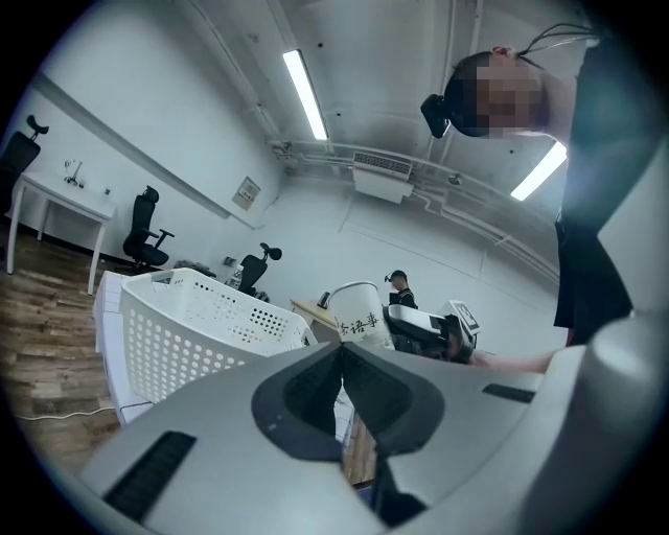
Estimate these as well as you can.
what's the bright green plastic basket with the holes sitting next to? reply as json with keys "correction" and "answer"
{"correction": "the basket is white, not bright green", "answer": "it's next to the gripper, on its left in the photo"}
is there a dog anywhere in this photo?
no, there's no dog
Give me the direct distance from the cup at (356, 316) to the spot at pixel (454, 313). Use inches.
Around 6.4 inches.
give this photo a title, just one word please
workspace
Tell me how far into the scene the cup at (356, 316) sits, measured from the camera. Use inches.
I'd estimate 6.9 inches.
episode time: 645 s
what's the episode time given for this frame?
645 s
